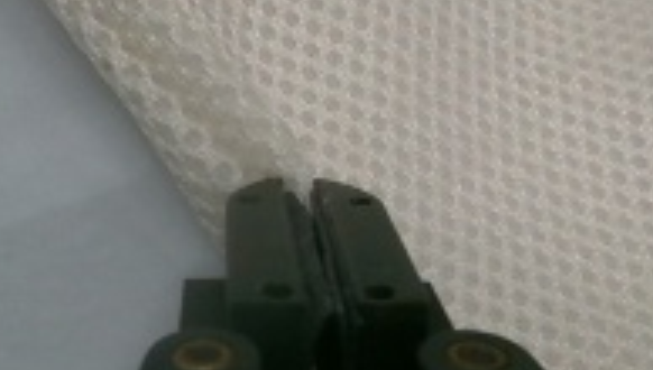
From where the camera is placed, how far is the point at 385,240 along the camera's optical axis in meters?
0.089

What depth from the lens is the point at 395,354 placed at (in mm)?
78

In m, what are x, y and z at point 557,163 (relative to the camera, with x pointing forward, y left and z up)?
(0.150, -0.044, 0.004)

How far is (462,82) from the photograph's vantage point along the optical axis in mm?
150

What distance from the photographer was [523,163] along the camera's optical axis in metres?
0.148

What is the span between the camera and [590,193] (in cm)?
15.0

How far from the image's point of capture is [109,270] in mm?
125

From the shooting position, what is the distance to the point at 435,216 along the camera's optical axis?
0.445 feet

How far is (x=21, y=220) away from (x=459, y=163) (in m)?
0.081

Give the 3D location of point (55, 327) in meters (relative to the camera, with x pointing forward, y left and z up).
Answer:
(0.120, 0.046, -0.024)

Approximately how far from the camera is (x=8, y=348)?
116 millimetres

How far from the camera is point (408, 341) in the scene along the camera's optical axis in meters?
0.078

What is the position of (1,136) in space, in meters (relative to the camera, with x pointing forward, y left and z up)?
(0.126, 0.059, 0.009)
